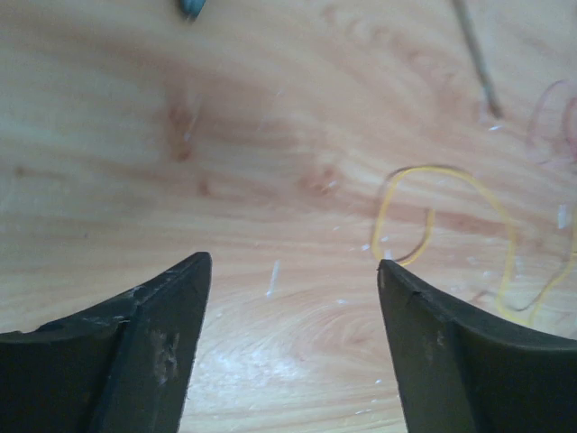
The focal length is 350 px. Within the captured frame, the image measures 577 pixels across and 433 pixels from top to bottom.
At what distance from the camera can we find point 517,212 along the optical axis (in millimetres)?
332

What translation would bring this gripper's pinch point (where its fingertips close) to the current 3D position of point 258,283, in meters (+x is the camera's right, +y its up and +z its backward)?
(-0.020, -0.018, -0.053)

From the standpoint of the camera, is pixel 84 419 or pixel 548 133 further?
pixel 548 133

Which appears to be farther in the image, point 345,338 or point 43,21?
point 345,338

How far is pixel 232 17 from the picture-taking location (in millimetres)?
181

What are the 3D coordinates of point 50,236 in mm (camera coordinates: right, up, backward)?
(-105, -7, -151)

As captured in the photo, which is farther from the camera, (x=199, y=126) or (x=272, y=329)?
(x=272, y=329)

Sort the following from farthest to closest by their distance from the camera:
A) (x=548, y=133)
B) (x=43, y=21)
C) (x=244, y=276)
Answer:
(x=548, y=133)
(x=244, y=276)
(x=43, y=21)

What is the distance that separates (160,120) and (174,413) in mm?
126

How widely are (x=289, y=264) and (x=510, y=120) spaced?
25.0 cm

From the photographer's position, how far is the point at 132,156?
0.538 feet

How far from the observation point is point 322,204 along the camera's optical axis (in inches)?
8.64

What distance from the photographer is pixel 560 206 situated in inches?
14.66

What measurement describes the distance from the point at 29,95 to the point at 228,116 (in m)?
0.086

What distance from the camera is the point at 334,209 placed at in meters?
0.225

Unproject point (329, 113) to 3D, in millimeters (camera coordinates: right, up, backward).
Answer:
(22, 65, -216)

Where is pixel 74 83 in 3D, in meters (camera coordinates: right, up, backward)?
(-0.095, 0.059, -0.150)

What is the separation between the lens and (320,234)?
22.1 centimetres

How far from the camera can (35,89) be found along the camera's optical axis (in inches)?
5.65

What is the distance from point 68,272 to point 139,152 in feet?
0.206

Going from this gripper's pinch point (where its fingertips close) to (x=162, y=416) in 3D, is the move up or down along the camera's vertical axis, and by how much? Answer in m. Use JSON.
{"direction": "down", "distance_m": 0.039}

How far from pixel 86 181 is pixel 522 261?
1.228 ft

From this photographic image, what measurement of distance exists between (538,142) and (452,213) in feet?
0.472

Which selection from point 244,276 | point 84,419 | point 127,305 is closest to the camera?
point 84,419

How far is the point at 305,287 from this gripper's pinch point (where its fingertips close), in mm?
73

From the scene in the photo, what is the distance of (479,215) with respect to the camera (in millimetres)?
302

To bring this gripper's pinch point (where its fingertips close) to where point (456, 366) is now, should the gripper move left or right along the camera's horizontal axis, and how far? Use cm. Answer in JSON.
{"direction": "right", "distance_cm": 3.7}
